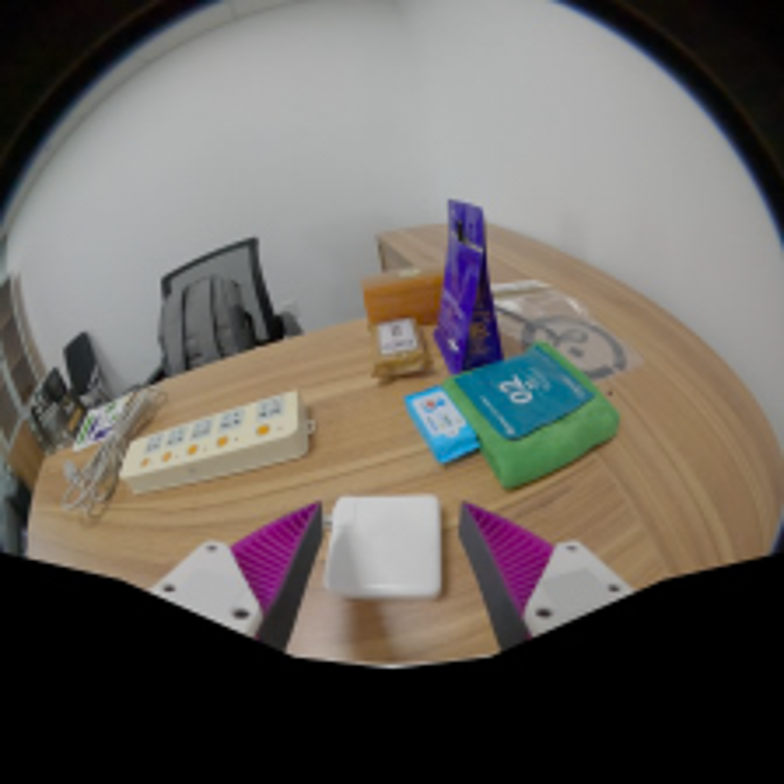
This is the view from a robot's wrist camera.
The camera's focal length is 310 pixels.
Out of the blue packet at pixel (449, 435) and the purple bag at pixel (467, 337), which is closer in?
The blue packet.

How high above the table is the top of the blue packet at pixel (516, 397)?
0.03m.

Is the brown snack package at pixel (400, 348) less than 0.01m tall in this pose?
Nope.

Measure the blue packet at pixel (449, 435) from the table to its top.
0.02m.

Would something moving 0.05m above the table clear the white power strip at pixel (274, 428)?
Yep.

